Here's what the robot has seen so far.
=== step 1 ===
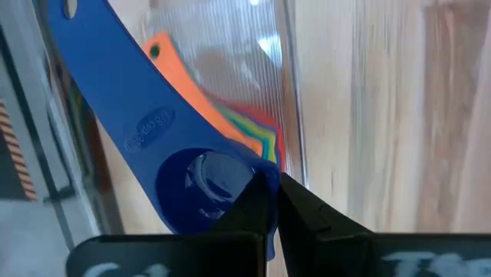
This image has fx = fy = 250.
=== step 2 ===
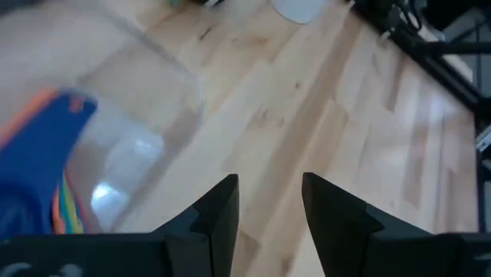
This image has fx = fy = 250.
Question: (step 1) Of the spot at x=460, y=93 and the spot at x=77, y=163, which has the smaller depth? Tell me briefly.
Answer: The spot at x=460, y=93 is closer to the camera.

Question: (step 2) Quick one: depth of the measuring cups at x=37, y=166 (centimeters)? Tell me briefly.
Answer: The measuring cups at x=37, y=166 sits about 16.1 centimeters away.

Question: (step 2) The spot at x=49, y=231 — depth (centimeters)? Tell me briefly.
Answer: Somewhere near 15.9 centimeters.

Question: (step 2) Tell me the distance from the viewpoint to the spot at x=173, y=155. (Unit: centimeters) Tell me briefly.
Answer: Looks like 26.9 centimeters.

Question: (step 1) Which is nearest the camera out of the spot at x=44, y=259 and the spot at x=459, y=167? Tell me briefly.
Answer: The spot at x=459, y=167.

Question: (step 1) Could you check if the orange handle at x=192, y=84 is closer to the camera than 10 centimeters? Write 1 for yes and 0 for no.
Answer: 0

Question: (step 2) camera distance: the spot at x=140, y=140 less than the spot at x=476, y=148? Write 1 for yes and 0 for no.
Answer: 1

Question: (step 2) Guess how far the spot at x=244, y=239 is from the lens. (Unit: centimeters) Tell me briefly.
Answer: I'd estimate 26.7 centimeters.

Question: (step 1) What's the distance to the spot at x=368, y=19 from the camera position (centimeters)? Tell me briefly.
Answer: It's about 18.8 centimeters away.

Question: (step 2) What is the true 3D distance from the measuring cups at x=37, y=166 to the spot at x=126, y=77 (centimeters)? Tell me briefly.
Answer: Straight line: 14.8 centimeters.

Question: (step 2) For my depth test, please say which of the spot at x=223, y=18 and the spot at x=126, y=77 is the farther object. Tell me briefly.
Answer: The farther one is the spot at x=223, y=18.

